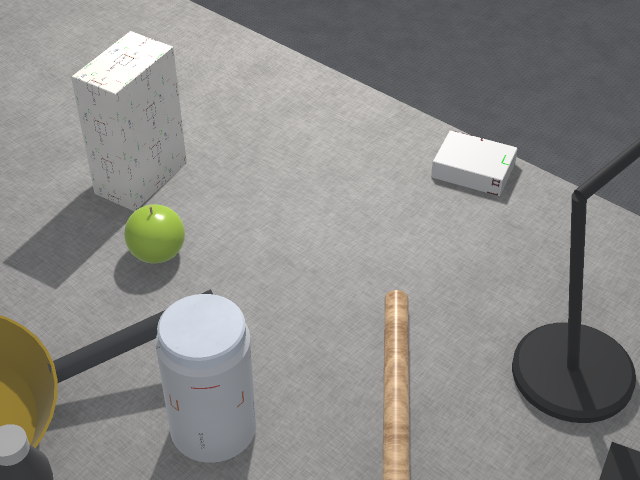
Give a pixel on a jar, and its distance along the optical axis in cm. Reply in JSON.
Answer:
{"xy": [207, 377], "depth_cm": 89.8}

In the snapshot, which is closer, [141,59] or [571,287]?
[571,287]

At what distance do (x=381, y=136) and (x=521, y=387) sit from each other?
42.0 cm

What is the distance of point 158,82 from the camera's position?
1179mm

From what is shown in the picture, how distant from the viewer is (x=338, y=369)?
3.516 feet

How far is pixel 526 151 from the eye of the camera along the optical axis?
109.41 inches

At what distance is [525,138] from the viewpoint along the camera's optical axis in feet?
9.24

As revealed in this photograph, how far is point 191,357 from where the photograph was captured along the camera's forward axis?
88.6 cm

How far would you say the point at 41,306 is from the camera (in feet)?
3.71

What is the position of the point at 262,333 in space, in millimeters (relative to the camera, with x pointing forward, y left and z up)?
(1105, 60, -97)

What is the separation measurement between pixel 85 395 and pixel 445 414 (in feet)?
1.16

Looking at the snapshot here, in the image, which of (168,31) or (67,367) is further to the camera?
(168,31)

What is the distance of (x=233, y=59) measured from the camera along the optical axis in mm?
1453

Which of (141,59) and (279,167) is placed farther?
(279,167)

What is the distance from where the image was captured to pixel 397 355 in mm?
1052

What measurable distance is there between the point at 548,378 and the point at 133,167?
0.51 m

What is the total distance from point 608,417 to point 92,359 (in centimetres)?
50.0

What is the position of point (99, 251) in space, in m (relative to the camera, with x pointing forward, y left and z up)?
(1.190, 0.247, -0.013)
